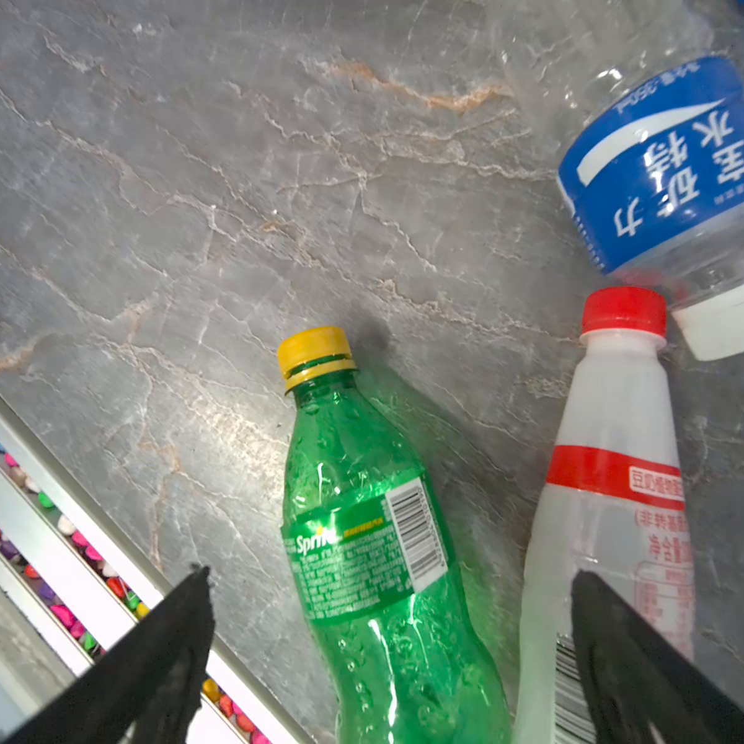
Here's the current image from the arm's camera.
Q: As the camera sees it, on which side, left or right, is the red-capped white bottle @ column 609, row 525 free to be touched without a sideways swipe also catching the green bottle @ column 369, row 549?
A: Right
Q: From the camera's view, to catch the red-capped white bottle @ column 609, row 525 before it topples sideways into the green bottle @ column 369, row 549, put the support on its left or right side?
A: Left
